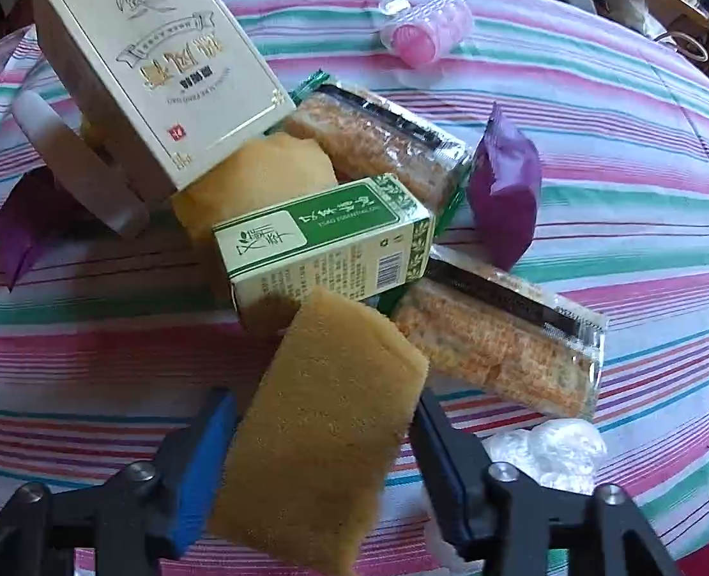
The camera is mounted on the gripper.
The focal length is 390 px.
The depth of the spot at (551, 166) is 21.2 cm.
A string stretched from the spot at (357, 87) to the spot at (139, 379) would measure 18.3 cm.
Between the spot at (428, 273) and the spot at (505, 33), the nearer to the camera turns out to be the spot at (428, 273).
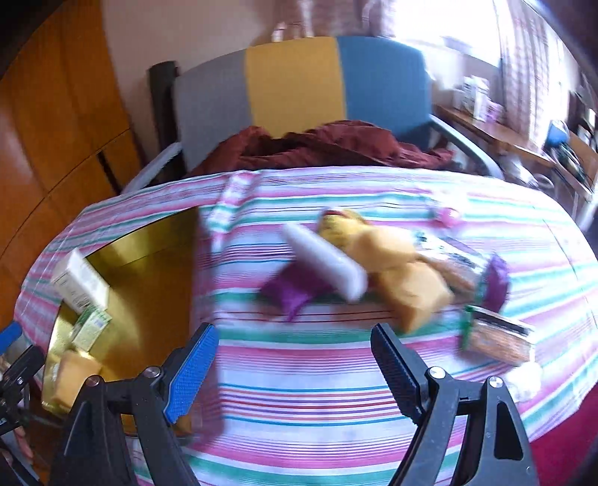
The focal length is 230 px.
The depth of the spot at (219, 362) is 19.8 cm.
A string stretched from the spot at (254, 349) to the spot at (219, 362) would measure 3.7 cm.
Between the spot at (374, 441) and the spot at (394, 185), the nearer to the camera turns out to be the spot at (374, 441).
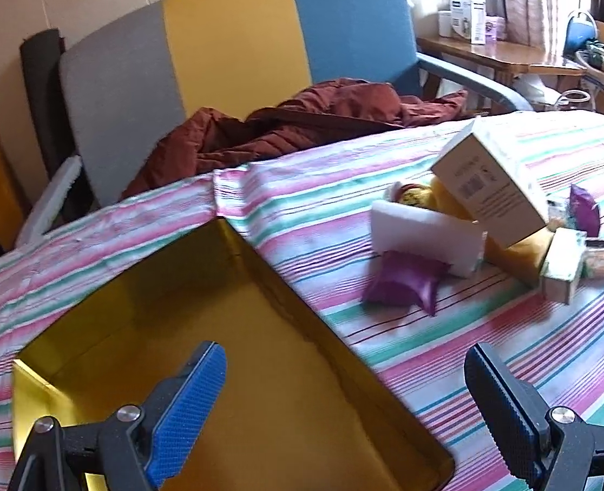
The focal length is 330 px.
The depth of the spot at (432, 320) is 24.4 cm.
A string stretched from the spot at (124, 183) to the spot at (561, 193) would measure 108.7 cm.
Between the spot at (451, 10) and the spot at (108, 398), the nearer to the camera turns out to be the spot at (108, 398).
